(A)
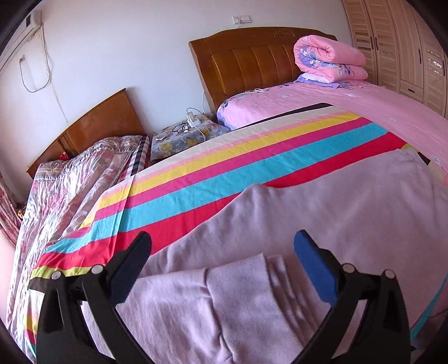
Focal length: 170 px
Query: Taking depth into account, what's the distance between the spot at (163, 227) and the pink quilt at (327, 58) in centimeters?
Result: 147.8
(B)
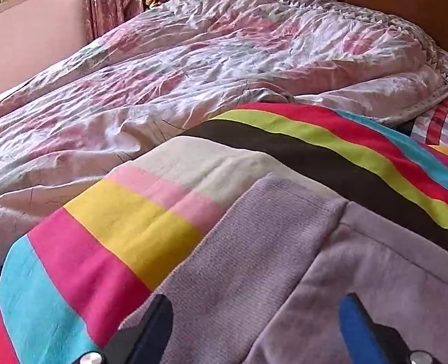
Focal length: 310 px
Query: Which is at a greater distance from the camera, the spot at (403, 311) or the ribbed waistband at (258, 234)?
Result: ribbed waistband at (258, 234)
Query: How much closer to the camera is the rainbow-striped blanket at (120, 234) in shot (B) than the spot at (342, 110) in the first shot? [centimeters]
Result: 23.0
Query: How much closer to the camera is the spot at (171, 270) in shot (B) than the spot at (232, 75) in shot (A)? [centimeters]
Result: 101.5
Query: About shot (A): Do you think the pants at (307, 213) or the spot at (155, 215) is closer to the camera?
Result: pants at (307, 213)
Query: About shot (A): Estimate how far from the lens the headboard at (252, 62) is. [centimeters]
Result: 115.2
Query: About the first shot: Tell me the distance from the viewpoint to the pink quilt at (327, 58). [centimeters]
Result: 86.1
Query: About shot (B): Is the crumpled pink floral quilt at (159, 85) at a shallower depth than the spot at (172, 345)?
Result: Nope.
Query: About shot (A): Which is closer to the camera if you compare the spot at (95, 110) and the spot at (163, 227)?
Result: spot at (163, 227)
